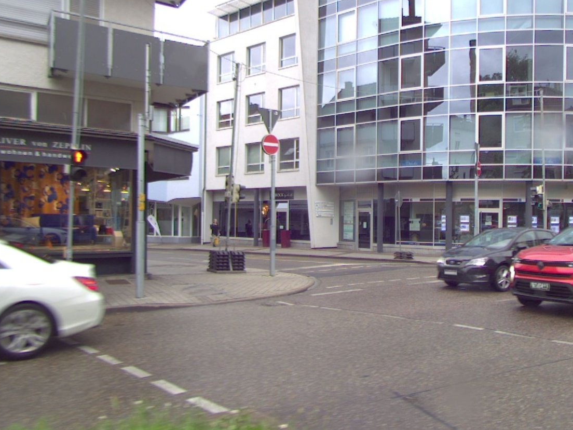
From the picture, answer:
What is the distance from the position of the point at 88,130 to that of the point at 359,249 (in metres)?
18.3

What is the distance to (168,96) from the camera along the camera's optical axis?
14387 mm

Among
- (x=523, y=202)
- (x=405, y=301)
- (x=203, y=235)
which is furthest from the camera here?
(x=203, y=235)

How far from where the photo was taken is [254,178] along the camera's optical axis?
1272 inches

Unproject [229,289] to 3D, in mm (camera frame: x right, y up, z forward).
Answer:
(-1274, -1622, 11756)

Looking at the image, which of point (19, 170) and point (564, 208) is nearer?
point (19, 170)

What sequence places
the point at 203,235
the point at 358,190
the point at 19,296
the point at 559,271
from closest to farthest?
the point at 19,296 < the point at 559,271 < the point at 358,190 < the point at 203,235

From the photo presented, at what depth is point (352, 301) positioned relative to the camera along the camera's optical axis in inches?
382

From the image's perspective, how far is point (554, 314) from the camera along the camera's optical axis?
7.97 meters

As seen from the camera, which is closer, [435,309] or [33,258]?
[33,258]

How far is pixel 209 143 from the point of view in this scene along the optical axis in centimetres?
3533

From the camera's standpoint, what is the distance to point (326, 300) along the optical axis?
992 cm

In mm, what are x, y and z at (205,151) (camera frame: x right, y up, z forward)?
(-5538, 4187, 35696)

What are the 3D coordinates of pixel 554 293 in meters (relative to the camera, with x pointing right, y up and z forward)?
(4.46, -1.26, 8.24)

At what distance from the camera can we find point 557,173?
22.8 meters

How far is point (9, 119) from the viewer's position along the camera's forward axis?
9.81 metres

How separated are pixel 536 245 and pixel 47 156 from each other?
922cm

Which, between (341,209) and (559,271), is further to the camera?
(341,209)

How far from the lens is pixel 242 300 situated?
10369 millimetres

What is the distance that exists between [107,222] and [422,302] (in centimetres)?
1014

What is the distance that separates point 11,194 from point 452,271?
11.7 m

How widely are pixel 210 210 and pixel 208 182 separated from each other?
2035 mm

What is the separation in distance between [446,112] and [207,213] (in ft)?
60.2
